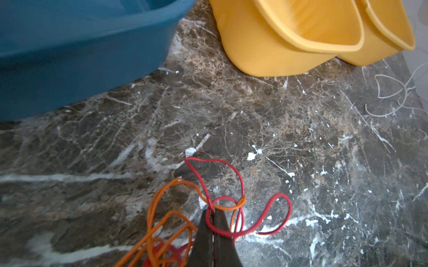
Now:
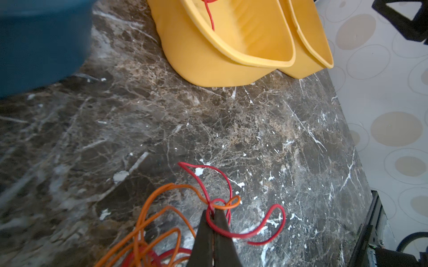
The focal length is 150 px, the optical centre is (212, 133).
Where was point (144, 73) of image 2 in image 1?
[206, 65]
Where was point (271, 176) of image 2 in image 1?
[324, 171]
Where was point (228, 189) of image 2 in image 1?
[277, 176]
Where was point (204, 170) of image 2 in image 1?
[255, 156]
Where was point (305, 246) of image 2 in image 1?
[362, 252]
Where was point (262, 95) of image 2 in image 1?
[315, 85]
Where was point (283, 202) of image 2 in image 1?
[336, 200]
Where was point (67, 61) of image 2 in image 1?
[160, 57]
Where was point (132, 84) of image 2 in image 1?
[197, 76]
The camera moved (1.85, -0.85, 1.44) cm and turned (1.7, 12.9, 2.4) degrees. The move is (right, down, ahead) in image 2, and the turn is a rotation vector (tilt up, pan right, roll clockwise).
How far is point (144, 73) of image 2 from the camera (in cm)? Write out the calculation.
Match in image 1: (206, 65)
Lens distortion: small, but non-square pixels can throw off triangulation
Depth by eye ≈ 13.5 cm
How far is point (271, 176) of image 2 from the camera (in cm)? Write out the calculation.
Match in image 1: (324, 171)
Lens distortion: small
Without the rotation = (324, 171) rotated by (-1.7, -12.9, -2.4) degrees = (280, 167)
Disparity in x = 280 − 271 = 9 px, too small to triangulate
Depth by eye ≈ 20.4 cm
